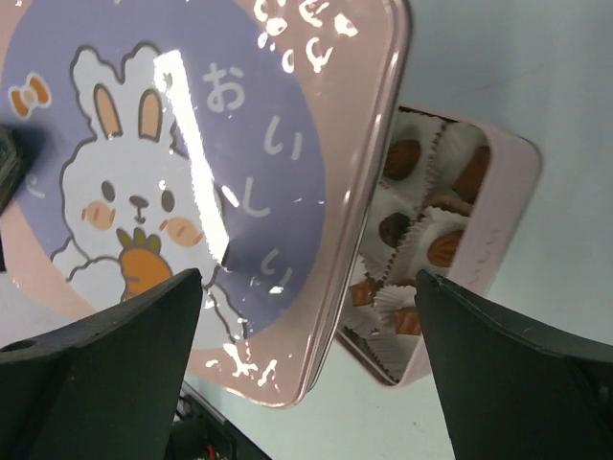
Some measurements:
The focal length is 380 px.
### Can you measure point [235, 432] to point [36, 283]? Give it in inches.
17.3

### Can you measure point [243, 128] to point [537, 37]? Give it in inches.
8.2

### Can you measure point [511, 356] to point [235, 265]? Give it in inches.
4.1

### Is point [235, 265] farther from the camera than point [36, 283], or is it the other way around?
point [36, 283]

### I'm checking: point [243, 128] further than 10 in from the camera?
no

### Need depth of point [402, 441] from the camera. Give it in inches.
12.3

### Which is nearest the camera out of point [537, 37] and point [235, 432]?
point [537, 37]

